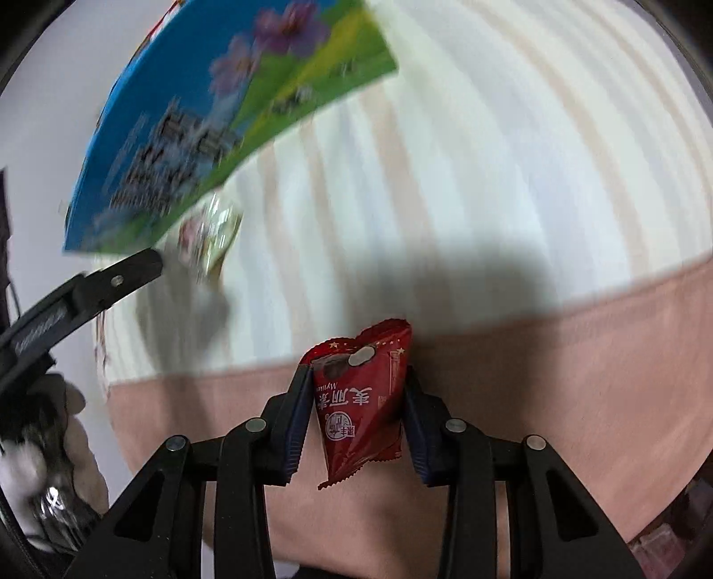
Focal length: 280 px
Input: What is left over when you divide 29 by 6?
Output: A remainder of 5
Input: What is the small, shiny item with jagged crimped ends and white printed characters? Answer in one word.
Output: Packet
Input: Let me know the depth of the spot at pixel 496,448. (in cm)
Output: 6.5 cm
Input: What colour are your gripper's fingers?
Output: Black
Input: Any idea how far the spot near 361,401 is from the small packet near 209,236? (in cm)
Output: 18.3 cm
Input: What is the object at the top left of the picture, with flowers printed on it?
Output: It is a blue and green box with a printed picture on it.
